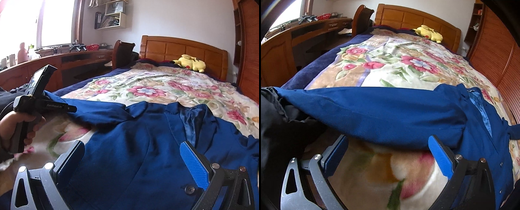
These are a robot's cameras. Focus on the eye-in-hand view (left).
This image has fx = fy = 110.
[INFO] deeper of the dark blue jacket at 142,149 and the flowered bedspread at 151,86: the flowered bedspread
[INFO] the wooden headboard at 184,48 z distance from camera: 1407 mm
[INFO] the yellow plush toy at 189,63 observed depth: 1263 mm
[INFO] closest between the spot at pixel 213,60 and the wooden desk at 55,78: the wooden desk at 55,78
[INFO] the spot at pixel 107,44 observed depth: 1979 mm
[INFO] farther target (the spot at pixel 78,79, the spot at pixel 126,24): the spot at pixel 126,24
